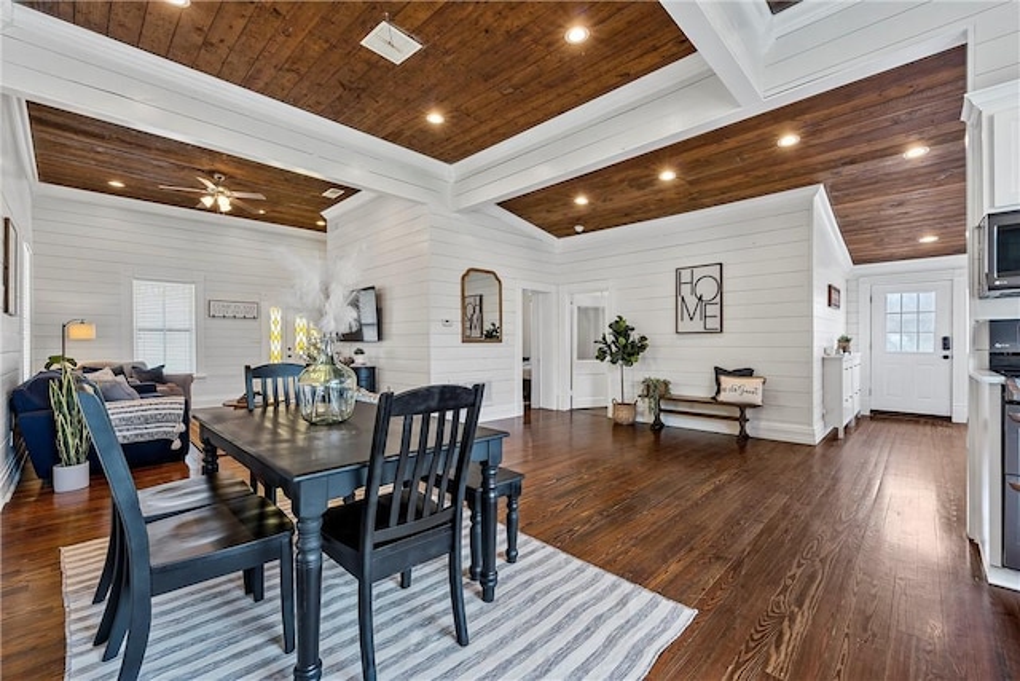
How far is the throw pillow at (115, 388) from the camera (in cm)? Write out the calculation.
Edges: (96, 382), (139, 397)
Physical span ≈ 41.3 cm
Apparent span = √((139 − 96)² + (397 − 382)²) = 46 px
Focal length ≈ 460 px
Distance = focal length × physical span ÷ apparent span = 460 × 41.3 ÷ 46 = 413.0 cm
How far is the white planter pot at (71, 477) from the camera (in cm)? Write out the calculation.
Edges: (52, 477), (89, 477)
Physical span ≈ 27.7 cm
Apparent span = 89 − 52 = 37 px
Distance = focal length × physical span ÷ apparent span = 460 × 27.7 ÷ 37 = 344.4 cm
